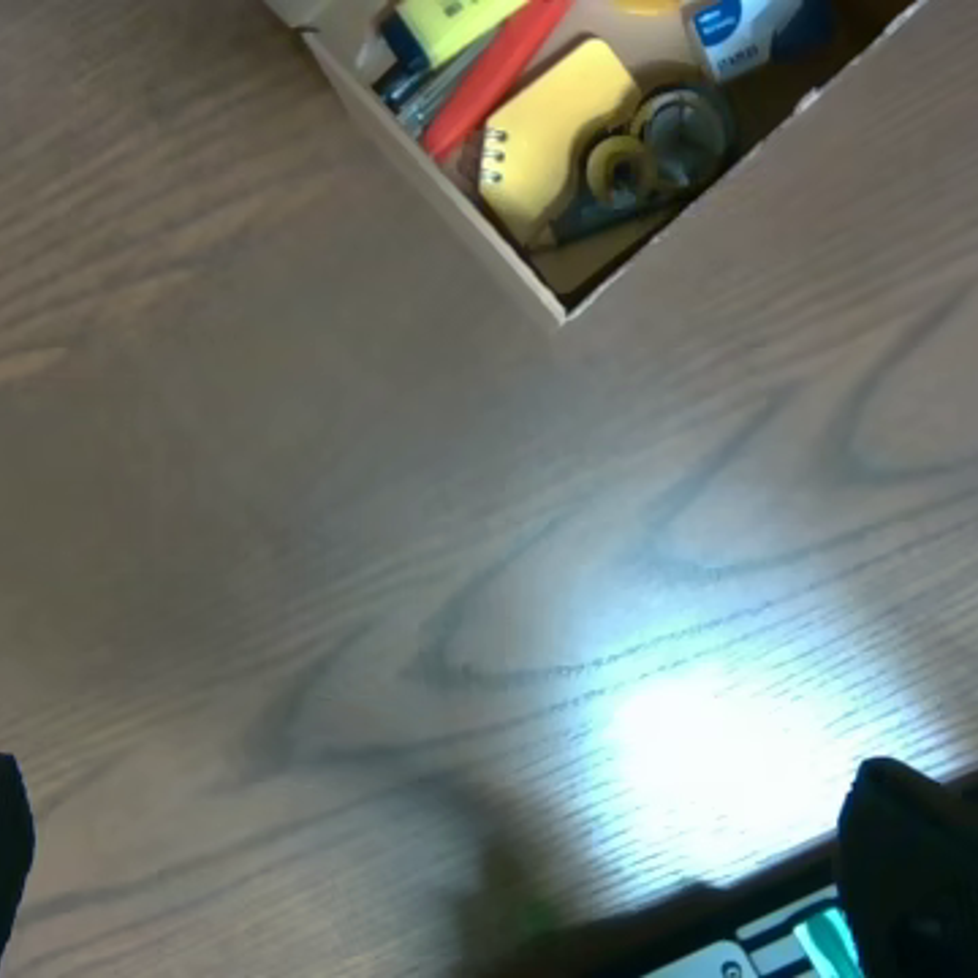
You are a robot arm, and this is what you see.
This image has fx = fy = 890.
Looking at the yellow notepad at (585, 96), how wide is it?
Close to 3.9 cm.
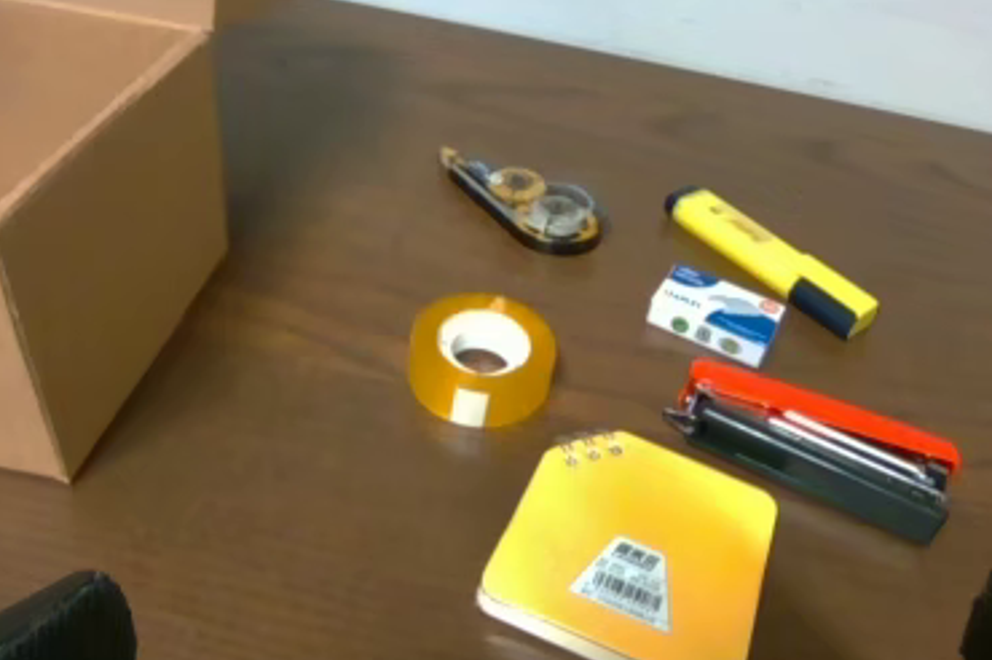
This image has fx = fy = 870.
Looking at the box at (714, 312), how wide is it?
Close to 3.0 cm.
